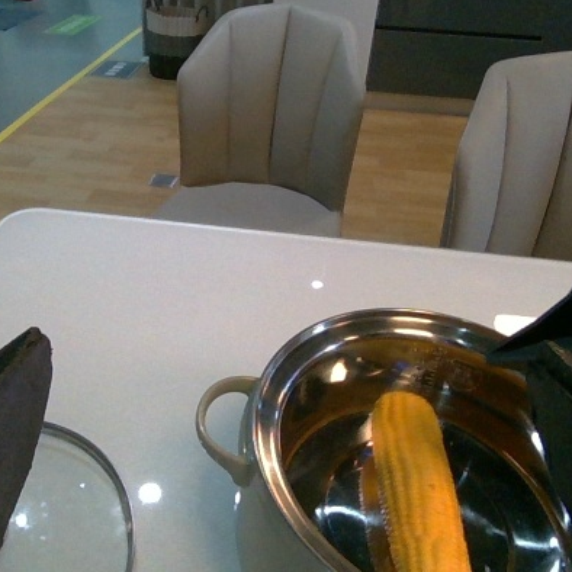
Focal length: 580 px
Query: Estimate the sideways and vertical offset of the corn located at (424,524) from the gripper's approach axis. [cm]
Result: Right 9.8 cm; down 23.3 cm
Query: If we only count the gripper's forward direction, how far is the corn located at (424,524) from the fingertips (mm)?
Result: 119 mm
